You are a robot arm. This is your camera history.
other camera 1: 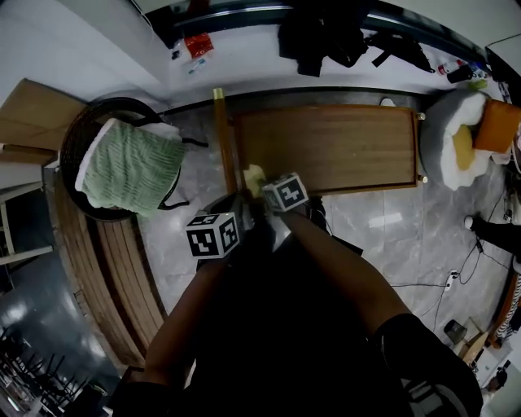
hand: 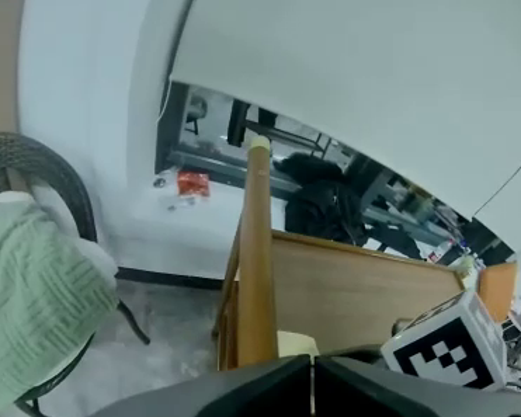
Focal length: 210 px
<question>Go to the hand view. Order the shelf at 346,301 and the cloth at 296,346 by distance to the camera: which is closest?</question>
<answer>the cloth</answer>
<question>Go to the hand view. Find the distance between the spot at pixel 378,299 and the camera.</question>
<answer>32.5 cm</answer>
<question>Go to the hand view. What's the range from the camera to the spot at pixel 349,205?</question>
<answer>88.3 cm</answer>
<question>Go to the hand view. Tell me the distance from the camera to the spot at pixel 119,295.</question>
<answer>79.0 cm</answer>
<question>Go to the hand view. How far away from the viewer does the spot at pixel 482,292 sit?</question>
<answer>84.3 cm</answer>
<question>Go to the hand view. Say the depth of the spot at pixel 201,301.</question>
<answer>86.7 cm</answer>
